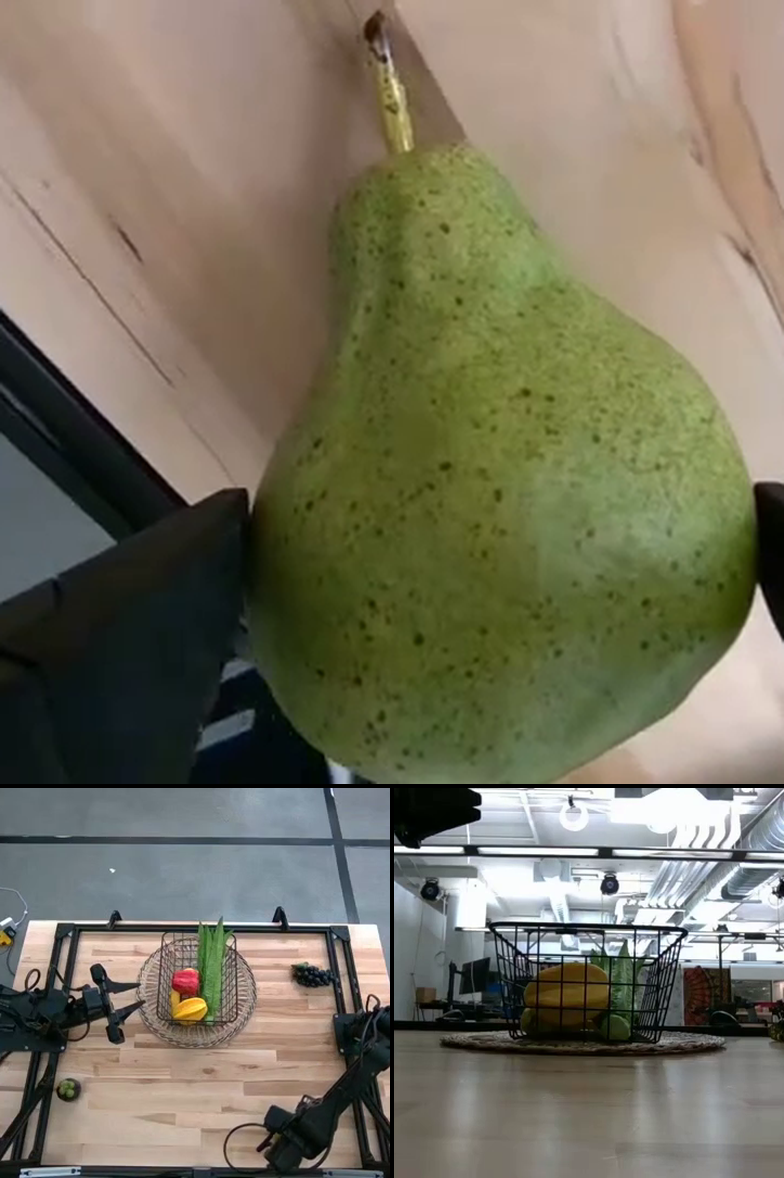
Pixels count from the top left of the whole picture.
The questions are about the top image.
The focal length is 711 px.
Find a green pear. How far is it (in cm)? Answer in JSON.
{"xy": [492, 479], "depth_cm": 8.3}
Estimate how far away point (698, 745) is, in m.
0.192
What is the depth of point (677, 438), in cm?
8.8
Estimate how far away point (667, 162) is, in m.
0.118
